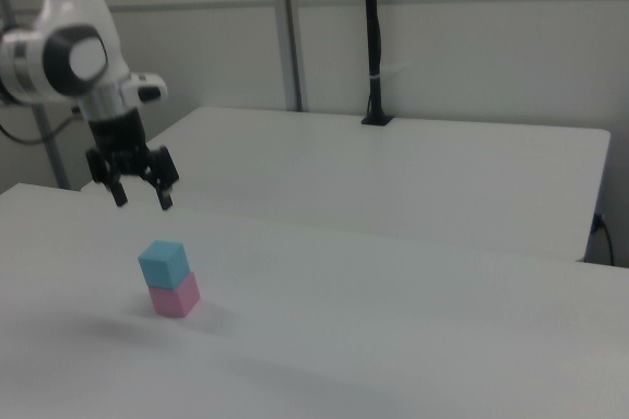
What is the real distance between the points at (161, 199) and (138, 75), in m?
0.19
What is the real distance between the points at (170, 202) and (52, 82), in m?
0.28
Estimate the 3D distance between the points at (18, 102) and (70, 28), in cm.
12.3
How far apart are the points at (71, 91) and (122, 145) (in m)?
0.15
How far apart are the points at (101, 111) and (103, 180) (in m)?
0.16
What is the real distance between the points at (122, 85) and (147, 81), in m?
0.04
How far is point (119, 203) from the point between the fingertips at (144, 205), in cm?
4.5
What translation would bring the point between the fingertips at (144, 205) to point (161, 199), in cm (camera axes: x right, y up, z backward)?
3.4, 0.7, 4.1
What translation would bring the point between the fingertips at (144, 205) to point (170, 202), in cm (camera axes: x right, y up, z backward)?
4.8, 0.3, 3.1
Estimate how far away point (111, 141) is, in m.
0.98
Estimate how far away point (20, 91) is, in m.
0.85
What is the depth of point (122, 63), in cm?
94.6
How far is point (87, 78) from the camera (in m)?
0.85
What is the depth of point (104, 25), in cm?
90.1
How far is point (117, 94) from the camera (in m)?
0.94
